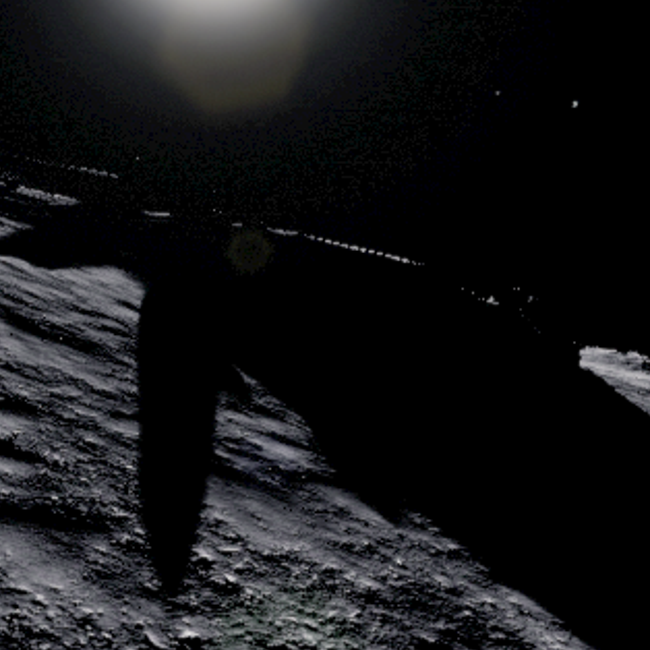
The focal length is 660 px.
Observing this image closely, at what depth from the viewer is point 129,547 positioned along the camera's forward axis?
4796 mm

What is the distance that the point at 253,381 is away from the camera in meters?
11.5

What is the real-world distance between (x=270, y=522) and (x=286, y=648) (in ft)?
6.21

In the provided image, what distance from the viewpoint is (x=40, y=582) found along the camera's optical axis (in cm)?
398

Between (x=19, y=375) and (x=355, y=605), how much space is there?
460 cm

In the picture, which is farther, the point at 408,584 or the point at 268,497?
the point at 268,497

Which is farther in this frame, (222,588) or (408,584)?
(408,584)

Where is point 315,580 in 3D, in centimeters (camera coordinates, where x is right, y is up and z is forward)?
(-10, -214, 548)

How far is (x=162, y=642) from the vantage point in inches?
154

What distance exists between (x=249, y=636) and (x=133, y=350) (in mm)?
6853

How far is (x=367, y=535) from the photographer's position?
6881mm

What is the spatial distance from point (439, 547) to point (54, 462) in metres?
4.19

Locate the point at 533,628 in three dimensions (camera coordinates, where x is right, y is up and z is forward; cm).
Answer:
(188, -282, 627)

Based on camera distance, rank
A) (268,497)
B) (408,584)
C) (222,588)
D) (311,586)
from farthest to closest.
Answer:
(268,497) > (408,584) > (311,586) > (222,588)

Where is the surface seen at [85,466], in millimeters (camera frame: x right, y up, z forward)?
(-2196, -1306, 5798)

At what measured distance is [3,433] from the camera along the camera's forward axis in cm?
577

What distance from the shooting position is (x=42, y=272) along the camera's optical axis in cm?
1397

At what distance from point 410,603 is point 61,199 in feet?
96.4

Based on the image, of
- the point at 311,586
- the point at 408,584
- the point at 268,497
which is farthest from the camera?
the point at 268,497

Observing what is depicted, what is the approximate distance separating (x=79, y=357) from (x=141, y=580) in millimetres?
5191

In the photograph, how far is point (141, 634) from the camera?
12.8 feet

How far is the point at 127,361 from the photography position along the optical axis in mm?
9711

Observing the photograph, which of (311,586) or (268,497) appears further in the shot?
(268,497)
